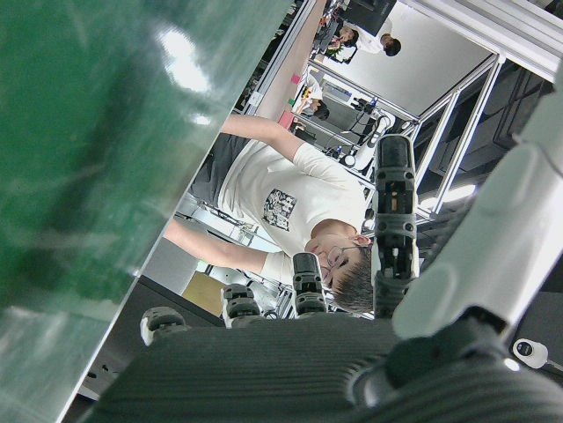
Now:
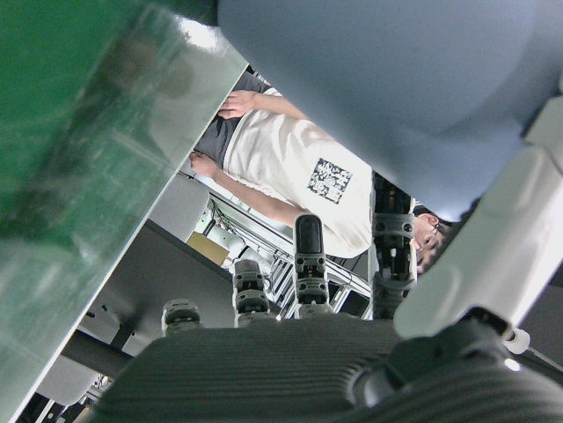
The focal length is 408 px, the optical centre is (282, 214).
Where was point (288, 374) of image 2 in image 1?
on the gripper
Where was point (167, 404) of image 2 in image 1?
on the gripper
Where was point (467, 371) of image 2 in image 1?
on the gripper
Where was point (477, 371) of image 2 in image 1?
on the gripper
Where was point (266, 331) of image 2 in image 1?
on the gripper
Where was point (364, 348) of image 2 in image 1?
on the gripper
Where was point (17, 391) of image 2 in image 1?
out of view
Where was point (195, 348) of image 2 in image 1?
on the gripper
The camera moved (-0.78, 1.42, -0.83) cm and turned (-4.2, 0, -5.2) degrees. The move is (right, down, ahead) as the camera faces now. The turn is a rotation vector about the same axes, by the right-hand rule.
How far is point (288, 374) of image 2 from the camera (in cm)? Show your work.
Same point in image 1: it moves with the camera, so can't triangulate
Depth ≈ 8.8 cm
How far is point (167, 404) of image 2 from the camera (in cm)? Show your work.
Same point in image 1: it moves with the camera, so can't triangulate
Depth ≈ 8.1 cm
